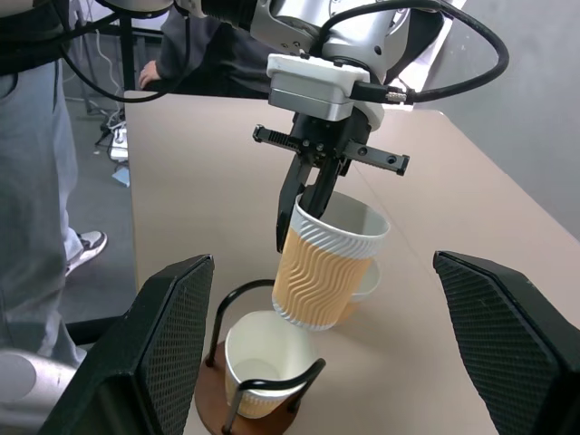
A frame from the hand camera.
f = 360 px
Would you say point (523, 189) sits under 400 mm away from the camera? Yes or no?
No.
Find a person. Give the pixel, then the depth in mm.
(33, 163), 563 mm
